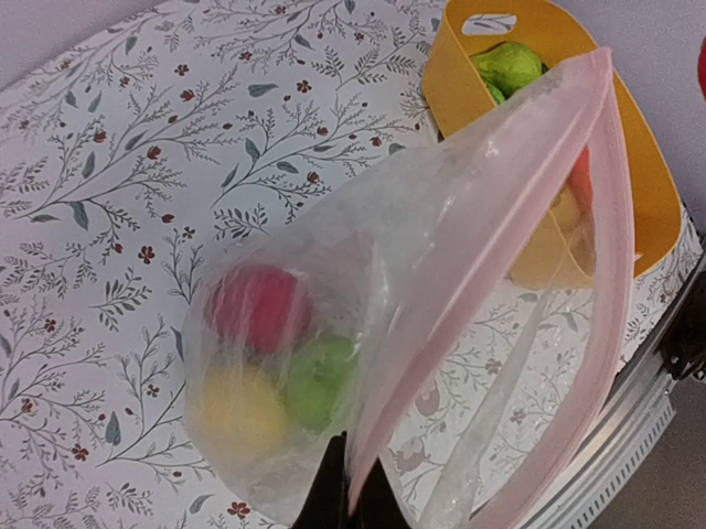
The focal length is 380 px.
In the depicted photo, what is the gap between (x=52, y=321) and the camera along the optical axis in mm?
284

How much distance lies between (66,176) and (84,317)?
0.152 m

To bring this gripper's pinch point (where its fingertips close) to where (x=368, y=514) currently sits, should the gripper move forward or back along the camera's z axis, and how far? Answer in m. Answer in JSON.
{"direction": "back", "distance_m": 0.035}

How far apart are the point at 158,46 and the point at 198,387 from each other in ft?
1.250

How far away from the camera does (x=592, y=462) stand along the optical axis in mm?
338

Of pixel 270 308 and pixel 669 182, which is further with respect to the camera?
pixel 669 182

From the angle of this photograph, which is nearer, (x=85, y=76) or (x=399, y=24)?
(x=85, y=76)

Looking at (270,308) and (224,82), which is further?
(224,82)

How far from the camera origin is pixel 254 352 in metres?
0.271

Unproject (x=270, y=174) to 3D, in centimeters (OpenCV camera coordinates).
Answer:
(-7.5, -8.1, 34.8)

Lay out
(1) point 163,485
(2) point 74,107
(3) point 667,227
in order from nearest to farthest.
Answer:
1. (1) point 163,485
2. (3) point 667,227
3. (2) point 74,107

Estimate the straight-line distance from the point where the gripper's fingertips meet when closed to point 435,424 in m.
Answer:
0.264

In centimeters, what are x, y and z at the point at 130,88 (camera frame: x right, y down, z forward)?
(-24.5, -19.2, 34.3)

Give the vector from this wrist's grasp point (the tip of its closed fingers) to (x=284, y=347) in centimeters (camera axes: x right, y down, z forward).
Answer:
(-4.8, 1.3, 17.5)

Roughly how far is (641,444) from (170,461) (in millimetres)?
557

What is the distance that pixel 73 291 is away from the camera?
29.4cm

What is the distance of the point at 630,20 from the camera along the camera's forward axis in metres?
0.418

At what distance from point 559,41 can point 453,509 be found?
534 mm

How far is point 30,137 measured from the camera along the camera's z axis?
1.025 ft

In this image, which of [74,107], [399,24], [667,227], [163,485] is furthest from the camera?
[399,24]

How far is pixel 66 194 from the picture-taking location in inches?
12.19

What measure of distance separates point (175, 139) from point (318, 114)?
149 mm

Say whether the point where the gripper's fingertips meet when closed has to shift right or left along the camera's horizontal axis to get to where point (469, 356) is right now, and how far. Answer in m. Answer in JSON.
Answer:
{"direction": "right", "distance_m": 0.115}

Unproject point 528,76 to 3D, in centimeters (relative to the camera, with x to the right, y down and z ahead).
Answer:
(20.4, -20.9, 36.1)

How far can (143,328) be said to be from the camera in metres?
0.300

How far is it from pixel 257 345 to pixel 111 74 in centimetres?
35.7

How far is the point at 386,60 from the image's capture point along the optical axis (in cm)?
39.9
